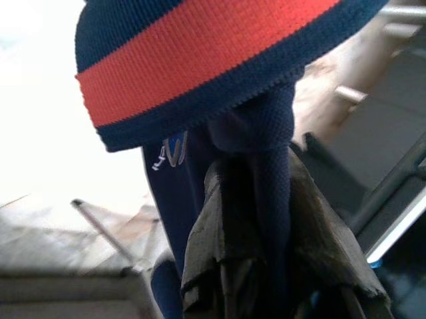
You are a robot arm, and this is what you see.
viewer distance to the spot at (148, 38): 60 millimetres
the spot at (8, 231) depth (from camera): 971 millimetres
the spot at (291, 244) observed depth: 58 millimetres
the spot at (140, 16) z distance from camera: 60 millimetres
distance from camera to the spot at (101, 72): 67 millimetres
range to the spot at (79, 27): 71 millimetres
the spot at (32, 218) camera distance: 990 millimetres
